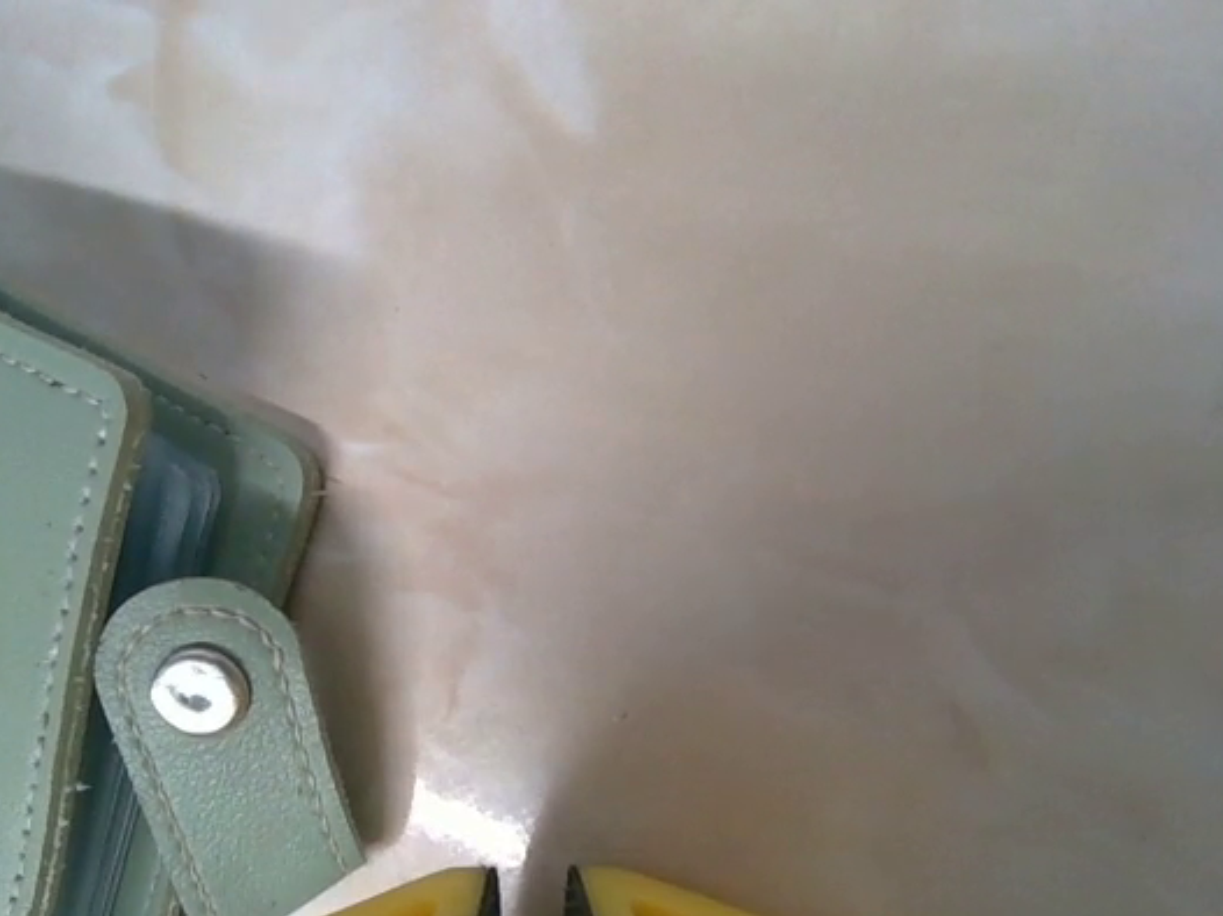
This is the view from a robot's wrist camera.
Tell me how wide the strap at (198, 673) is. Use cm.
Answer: Something like 2.0 centimetres.
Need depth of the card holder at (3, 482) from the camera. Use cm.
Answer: It's 9.4 centimetres away.
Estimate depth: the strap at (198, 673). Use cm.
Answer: I'd estimate 9.0 centimetres.
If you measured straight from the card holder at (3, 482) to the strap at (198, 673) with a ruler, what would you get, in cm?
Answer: About 3.0 centimetres.
